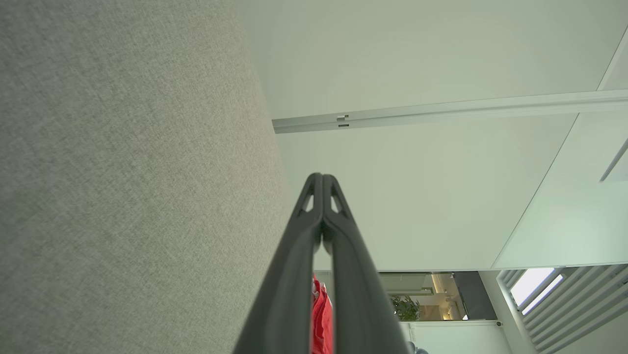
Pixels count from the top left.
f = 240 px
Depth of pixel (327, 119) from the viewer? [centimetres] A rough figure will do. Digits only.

76

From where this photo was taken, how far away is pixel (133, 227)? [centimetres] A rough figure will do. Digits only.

14

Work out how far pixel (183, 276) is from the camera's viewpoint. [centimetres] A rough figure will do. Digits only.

18

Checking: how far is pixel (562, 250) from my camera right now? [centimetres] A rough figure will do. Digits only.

108

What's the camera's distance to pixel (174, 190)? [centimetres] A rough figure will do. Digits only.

17

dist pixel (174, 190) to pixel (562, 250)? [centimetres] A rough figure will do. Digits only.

164

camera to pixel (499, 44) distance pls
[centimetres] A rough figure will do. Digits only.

59

